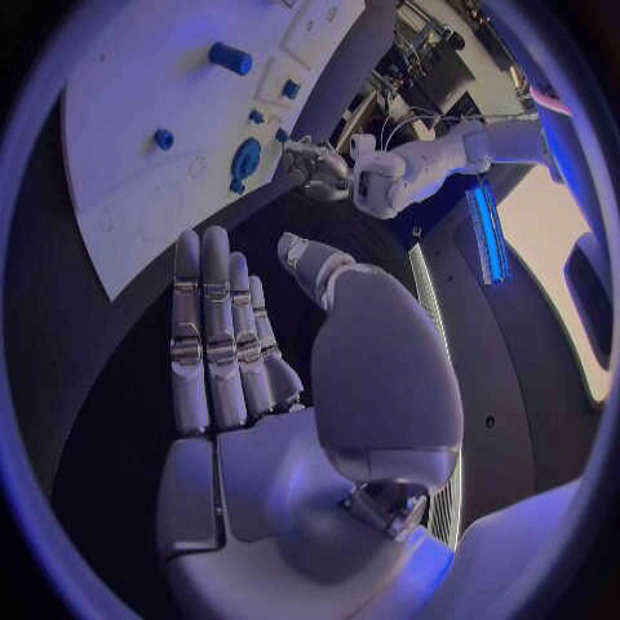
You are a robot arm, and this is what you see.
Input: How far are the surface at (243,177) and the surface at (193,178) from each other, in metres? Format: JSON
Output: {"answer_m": 0.104}
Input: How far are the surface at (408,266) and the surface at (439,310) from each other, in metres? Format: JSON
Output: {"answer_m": 0.980}
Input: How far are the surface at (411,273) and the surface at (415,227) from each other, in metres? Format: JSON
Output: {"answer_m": 0.628}
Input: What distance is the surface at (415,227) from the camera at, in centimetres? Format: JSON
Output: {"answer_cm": 238.0}
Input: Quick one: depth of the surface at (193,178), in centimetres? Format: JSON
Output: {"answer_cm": 16.1}
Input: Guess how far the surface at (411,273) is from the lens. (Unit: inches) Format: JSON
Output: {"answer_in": 94.0}
